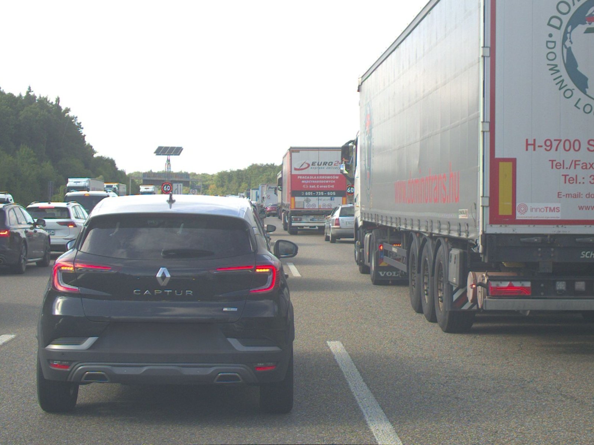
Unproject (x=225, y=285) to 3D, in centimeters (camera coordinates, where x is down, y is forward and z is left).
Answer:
(42, 840, 47)

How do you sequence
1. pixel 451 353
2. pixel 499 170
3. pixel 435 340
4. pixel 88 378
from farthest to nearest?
1. pixel 435 340
2. pixel 451 353
3. pixel 499 170
4. pixel 88 378

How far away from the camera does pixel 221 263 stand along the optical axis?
846 centimetres

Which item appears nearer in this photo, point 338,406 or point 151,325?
point 151,325

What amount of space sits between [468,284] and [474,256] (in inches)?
12.4

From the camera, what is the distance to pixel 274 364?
8.41m

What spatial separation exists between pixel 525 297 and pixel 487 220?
804 millimetres

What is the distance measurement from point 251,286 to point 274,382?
65 cm

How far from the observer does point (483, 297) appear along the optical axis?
12949 mm

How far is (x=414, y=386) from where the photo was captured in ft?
35.0

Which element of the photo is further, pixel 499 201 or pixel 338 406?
pixel 499 201

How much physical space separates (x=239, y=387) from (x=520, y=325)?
8.08 m

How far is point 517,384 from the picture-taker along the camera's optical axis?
1122cm

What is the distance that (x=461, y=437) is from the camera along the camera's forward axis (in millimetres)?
8383

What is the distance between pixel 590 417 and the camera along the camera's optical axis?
9.18m

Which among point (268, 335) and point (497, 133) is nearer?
point (268, 335)

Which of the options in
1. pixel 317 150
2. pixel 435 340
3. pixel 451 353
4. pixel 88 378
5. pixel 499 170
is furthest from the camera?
pixel 317 150

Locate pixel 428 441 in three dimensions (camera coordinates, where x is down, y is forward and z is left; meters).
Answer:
(1.41, 8.27, -0.85)

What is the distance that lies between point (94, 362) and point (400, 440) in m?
2.05

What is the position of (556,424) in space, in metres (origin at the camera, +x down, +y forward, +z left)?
(1.41, 8.94, -1.82)

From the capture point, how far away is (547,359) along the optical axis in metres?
12.2

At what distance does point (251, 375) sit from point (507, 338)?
6.56 metres

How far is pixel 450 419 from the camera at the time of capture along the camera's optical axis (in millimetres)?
9015
